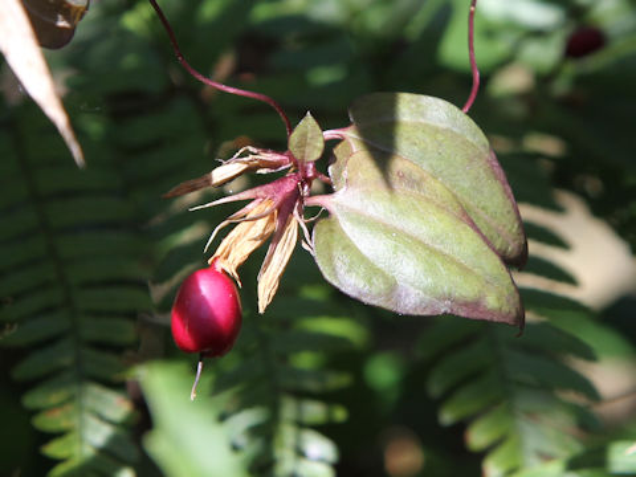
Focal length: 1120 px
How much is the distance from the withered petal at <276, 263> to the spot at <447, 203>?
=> The distance of the withered petal at <276, 263> from the spot at <447, 203> is about 0.9 inches.
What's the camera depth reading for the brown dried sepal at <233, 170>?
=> Looking through the camera, the brown dried sepal at <233, 170> is about 5.4 inches away.
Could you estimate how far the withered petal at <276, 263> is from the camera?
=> Seen from the camera, the withered petal at <276, 263> lies at a depth of 5.4 inches.
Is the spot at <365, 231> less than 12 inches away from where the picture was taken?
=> Yes
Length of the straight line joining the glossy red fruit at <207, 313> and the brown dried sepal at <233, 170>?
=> The segment joining the glossy red fruit at <207, 313> and the brown dried sepal at <233, 170> has a length of 0.7 inches.
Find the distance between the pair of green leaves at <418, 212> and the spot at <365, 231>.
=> The pair of green leaves at <418, 212> and the spot at <365, 231> sit about 0.3 inches from each other.
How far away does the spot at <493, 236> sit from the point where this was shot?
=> The distance from the camera to the spot at <493, 236> comes out to 5.4 inches.
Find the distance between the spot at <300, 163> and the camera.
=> The camera sees the spot at <300, 163> at a depth of 5.4 inches.
